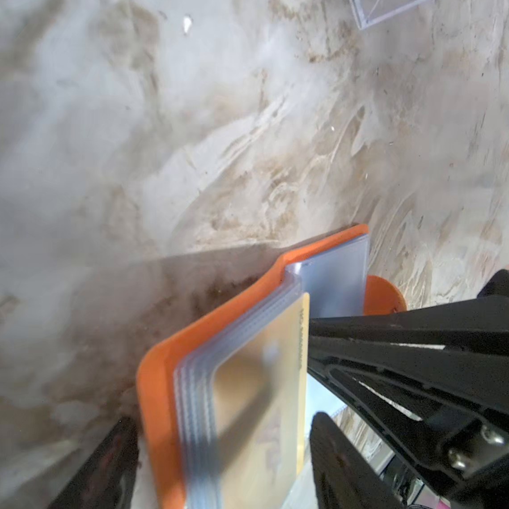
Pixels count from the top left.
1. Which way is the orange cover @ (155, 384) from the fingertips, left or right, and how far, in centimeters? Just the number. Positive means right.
-1.6
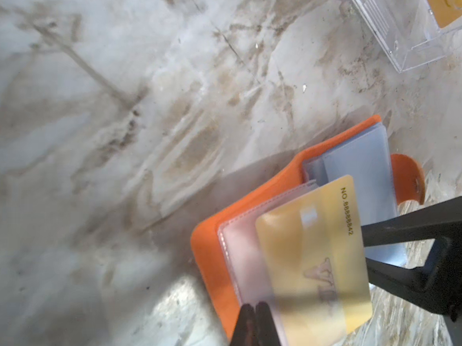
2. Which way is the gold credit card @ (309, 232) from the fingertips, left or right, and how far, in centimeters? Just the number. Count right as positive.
2.7
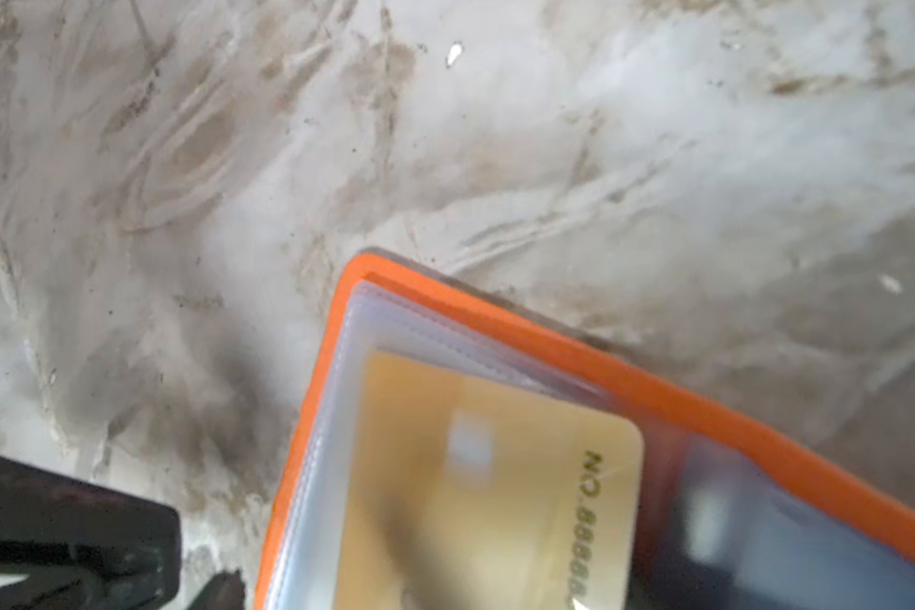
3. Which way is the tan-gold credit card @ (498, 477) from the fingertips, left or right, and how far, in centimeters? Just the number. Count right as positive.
1.2
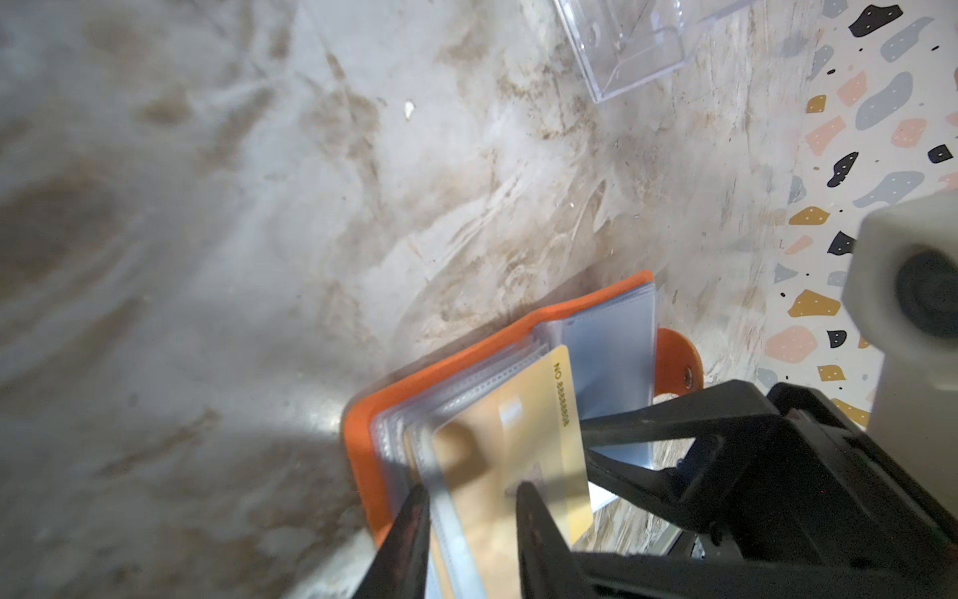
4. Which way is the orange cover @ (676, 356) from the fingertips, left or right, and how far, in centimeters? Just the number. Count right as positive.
10.5
